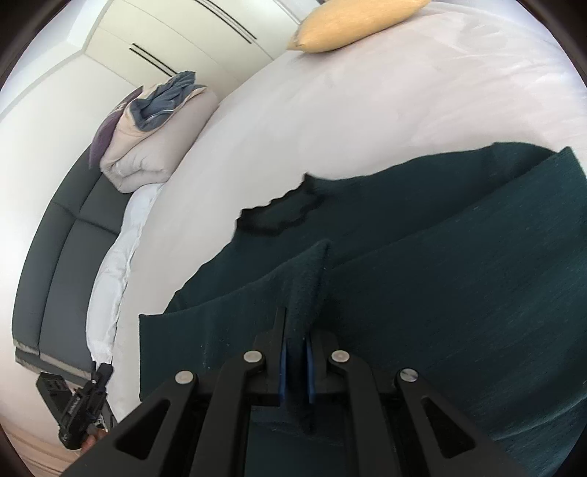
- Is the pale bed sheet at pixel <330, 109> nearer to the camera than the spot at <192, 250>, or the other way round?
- the pale bed sheet at pixel <330, 109>
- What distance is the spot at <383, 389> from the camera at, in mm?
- 67 millimetres
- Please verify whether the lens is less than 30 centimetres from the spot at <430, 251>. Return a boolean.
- true
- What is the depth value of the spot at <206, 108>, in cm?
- 102.6 centimetres
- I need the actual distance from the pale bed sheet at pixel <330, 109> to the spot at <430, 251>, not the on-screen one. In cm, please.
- 26.2 centimetres
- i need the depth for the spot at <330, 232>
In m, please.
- 0.168 metres
